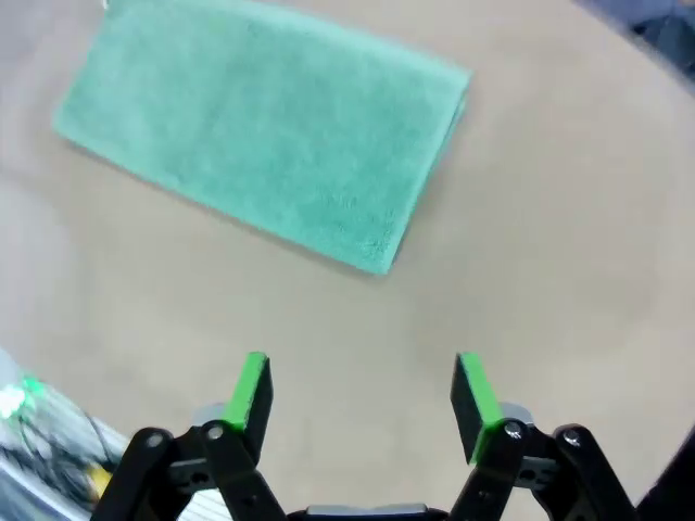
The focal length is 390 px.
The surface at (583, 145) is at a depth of 0.281 m.
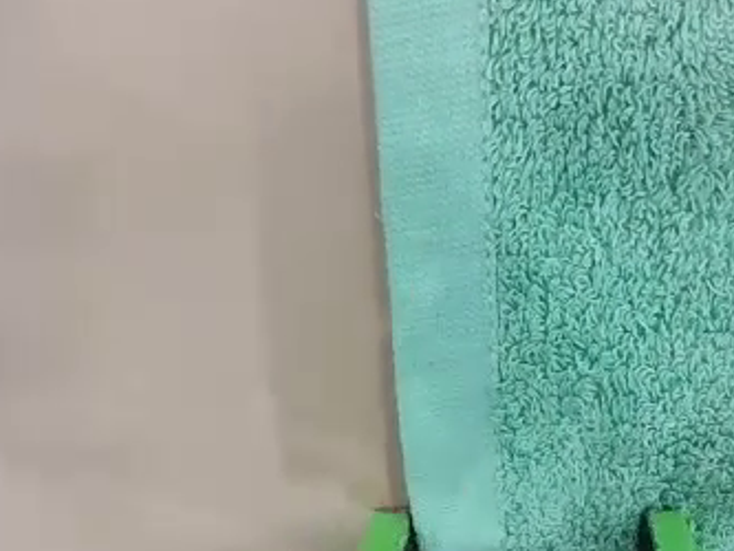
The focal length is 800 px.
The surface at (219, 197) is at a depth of 0.129 m.
